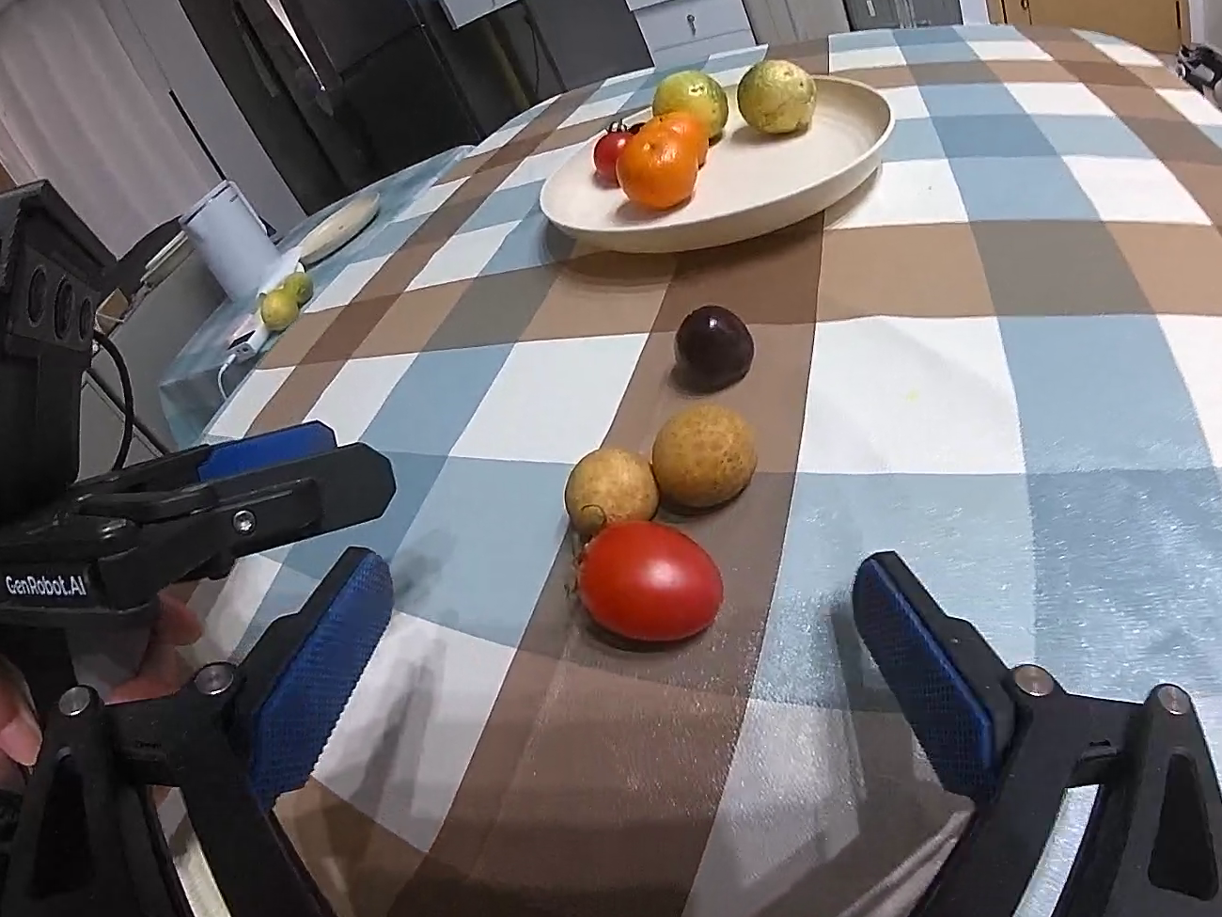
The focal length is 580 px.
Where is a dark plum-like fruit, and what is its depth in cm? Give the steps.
Pixel: (714, 346)
Opposite edges: (675, 349), (754, 349)
Apparent span = 754 - 675 = 79 px
Actual span: about 2.6 cm
Depth = focal length * actual span / apparent span = 580 * 2.6 / 79 = 19.1 cm
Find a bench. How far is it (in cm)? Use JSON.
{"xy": [1064, 351], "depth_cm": 14.5}
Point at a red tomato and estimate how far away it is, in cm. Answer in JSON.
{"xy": [651, 582], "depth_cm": 12.4}
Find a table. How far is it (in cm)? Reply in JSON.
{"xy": [1018, 276], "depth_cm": 17.3}
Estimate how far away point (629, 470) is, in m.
0.15
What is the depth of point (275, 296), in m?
0.68
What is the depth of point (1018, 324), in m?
0.16
